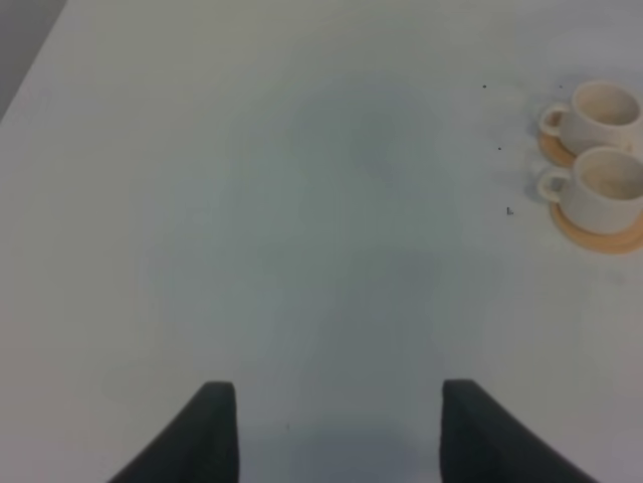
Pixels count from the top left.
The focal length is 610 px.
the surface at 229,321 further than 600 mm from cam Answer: No
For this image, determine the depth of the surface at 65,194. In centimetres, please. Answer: It's roughly 46.7 cm from the lens.
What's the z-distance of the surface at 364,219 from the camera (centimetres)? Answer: Looks like 45.3 cm.
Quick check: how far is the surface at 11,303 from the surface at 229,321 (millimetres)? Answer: Best guess: 148 mm.
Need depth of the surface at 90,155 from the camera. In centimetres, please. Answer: About 49.1 cm.
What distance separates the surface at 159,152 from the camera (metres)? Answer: About 0.493 m from the camera.
